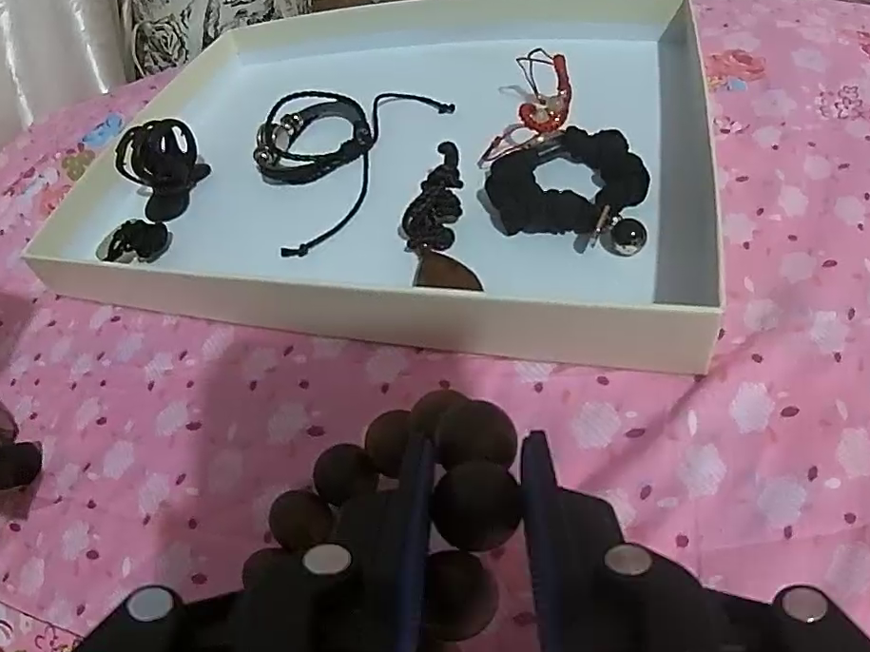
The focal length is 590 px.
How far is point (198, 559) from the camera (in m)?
0.162
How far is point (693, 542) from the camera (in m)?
0.143
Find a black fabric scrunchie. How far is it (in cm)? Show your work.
Location: (527, 210)
Edge pixels: (497, 216), (637, 154)
Apparent size = √((637 - 497)² + (216 - 154)²) = 153 px
Real size ≈ 6.3 cm
Depth = focal length × real size / apparent size = 590 × 6.3 / 153 = 24.3 cm
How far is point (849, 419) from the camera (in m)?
0.154
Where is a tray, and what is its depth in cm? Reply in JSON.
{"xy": [558, 304], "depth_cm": 16.7}
